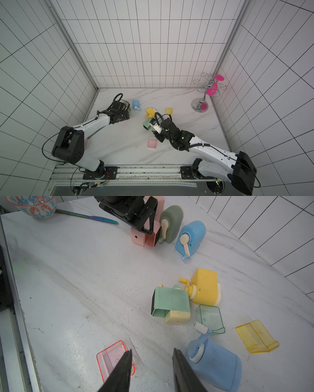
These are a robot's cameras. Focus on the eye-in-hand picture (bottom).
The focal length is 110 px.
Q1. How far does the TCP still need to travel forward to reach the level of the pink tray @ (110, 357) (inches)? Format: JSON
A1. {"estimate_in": 3.2}

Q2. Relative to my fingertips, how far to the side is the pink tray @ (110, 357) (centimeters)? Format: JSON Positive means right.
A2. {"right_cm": -8.5}

